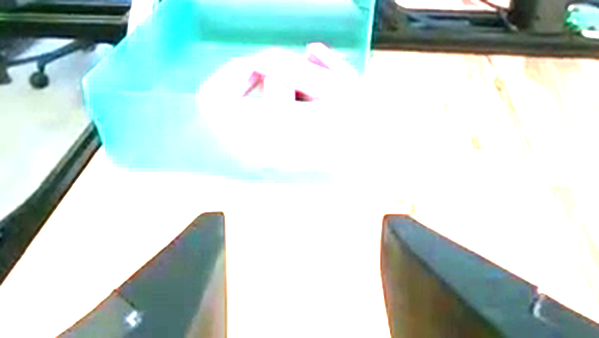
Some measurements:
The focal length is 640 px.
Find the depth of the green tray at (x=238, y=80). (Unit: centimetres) around 53.0 cm
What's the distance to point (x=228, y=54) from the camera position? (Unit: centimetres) around 60.9 cm
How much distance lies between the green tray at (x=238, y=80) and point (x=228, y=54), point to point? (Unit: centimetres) around 8.8 cm
